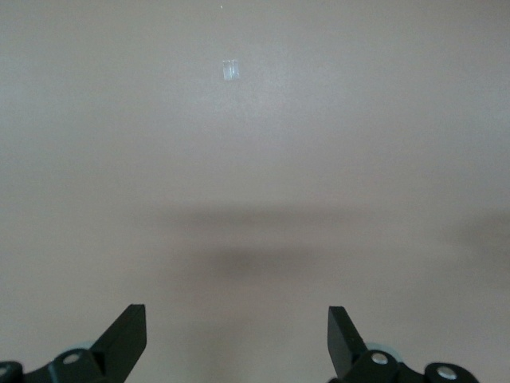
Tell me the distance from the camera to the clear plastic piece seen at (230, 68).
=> 0.482 m
